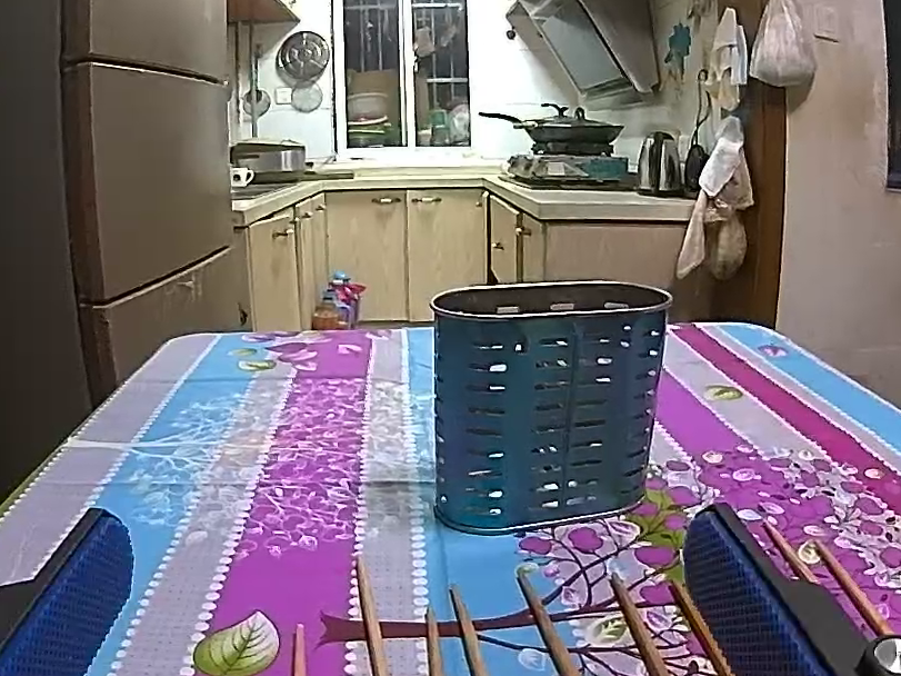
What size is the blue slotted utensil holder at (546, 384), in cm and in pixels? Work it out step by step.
Real size: about 15.8 cm
Opposite edges: (551, 283), (555, 522)
Size in the image = sqrt((555 - 551)^2 + (522 - 283)^2) = 239 px
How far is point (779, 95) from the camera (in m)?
1.449
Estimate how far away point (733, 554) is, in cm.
9.5
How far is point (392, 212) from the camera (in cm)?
330.1
